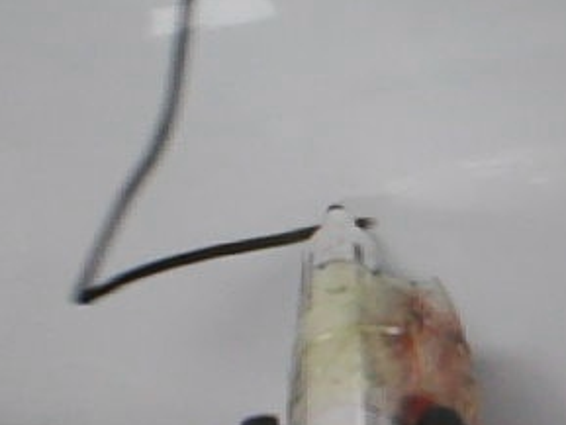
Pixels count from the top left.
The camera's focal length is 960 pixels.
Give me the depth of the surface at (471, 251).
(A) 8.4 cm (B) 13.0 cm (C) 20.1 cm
C
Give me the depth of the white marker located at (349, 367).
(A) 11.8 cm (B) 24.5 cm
A
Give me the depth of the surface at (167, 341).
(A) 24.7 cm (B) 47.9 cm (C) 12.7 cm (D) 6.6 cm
A
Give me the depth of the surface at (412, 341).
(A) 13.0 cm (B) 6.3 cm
A
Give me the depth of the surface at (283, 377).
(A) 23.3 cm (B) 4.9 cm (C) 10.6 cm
A
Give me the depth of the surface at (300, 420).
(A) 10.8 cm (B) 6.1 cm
A
